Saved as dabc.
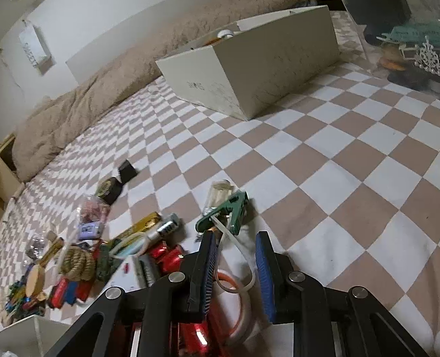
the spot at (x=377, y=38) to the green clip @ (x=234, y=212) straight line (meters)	0.327
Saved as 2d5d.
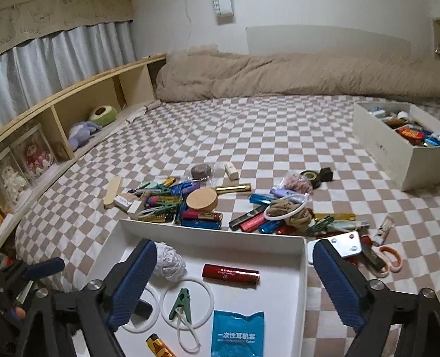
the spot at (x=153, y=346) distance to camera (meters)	0.205
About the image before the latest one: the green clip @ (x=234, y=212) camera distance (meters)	0.158
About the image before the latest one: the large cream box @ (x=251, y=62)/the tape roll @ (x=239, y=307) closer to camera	tape roll
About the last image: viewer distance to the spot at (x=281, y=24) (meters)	1.032
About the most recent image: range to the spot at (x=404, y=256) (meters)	0.225
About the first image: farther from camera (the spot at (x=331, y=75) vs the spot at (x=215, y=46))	spot at (x=331, y=75)
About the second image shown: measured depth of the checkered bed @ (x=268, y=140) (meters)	0.642
